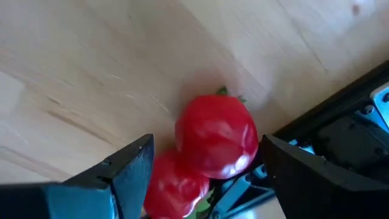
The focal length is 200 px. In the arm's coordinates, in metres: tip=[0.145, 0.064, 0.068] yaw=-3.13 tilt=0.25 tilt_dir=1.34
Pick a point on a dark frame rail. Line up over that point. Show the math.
Dark frame rail: pixel (333, 103)
Where the gripper would land: (212, 99)
Offset right in the picture ~ 0.105 m
Offset up in the picture ~ -0.013 m
Picture right, in the arm's axes = (cos(yaw), sin(yaw)) = (cos(-3.13), sin(-3.13)) = (-1.000, -0.012)
Picture up, in the arm's axes = (-sin(yaw), cos(yaw)) = (0.012, -1.000)
Move = offset right * picture right + offset up * picture up = 0.105 * (-1.000, -0.012) + (-0.013) * (0.012, -1.000) = (-0.105, 0.012) m
New position = tip + move = (0.145, 0.064) + (-0.105, 0.012) = (0.040, 0.076) m
Distance to move = sqrt((-0.105)**2 + 0.012**2) = 0.106 m
Lined up before moving (within 0.02 m)? 0.106 >= 0.02, so no
